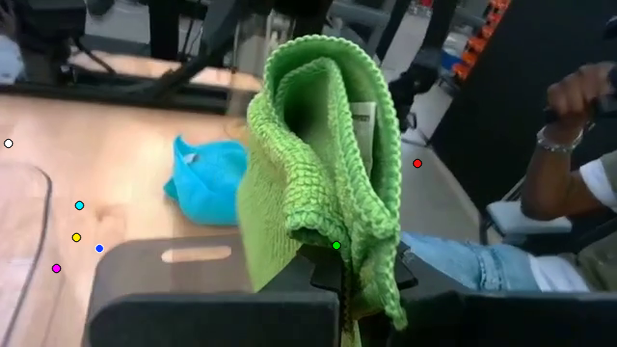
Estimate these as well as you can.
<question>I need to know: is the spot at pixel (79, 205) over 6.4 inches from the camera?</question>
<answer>Yes</answer>
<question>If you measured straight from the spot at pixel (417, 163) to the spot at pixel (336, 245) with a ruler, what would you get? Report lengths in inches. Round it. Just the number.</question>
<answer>87</answer>
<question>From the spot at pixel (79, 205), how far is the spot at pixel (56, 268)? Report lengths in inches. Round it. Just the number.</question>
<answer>3</answer>
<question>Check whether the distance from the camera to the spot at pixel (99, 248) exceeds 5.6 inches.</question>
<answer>Yes</answer>
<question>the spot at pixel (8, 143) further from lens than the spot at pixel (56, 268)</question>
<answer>Yes</answer>
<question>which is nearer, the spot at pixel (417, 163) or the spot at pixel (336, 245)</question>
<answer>spot at pixel (336, 245)</answer>
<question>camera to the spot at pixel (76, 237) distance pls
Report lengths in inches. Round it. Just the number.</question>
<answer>12</answer>
